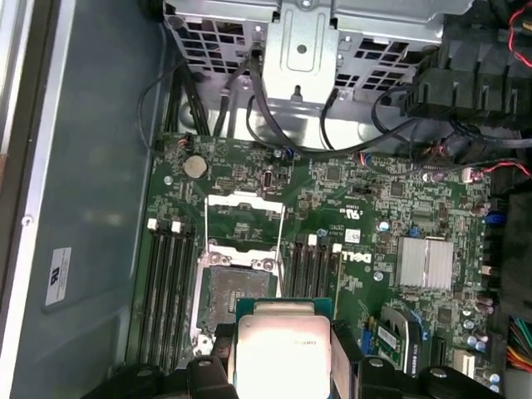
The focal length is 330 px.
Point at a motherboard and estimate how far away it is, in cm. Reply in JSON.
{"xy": [248, 219], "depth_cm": 29.3}
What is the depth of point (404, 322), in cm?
22.4
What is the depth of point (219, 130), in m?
0.314
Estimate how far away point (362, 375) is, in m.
0.100
